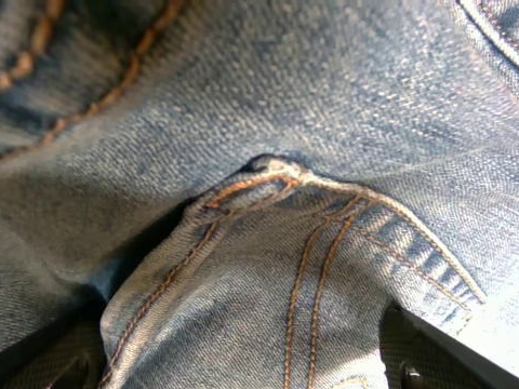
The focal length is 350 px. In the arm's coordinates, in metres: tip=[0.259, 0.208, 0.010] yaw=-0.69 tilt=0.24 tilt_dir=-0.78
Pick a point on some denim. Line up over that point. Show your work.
Denim: at (391, 104)
Going straight down, the gripper lands at: (244, 319)
Error right in the picture ≈ 0.026 m
Error up in the picture ≈ 0.059 m
Picture right, in the arm's axes = (cos(yaw), sin(yaw)) = (cos(-0.69), sin(-0.69)) = (0.771, -0.637)
Picture up, in the arm's axes = (-sin(yaw), cos(yaw)) = (0.637, 0.771)
Move = error right · picture right + error up · picture up = 0.026 · (0.771, -0.637) + 0.059 · (0.637, 0.771) = (0.058, 0.029) m
New position = tip + move = (0.259, 0.208) + (0.058, 0.029) = (0.317, 0.237) m
Distance to move = √(0.058² + 0.029²) = 0.065 m
Lined up before moving (within 0.02 m)? 0.065 ≥ 0.02, so no
